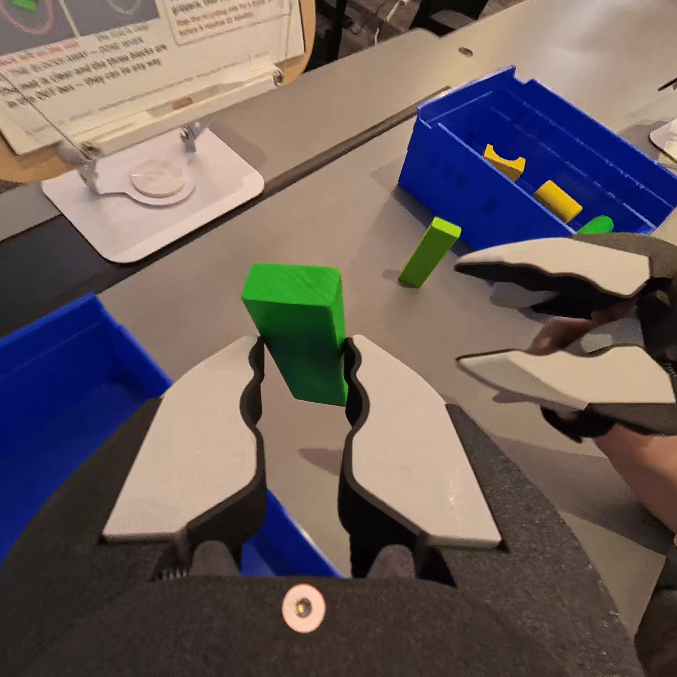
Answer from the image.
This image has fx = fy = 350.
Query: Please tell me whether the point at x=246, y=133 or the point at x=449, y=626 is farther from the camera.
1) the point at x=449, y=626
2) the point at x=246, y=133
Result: 2) the point at x=246, y=133
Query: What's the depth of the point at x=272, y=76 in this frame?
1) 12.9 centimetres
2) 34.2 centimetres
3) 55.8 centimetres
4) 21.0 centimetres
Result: 2) 34.2 centimetres
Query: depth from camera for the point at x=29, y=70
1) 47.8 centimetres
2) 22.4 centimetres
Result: 2) 22.4 centimetres
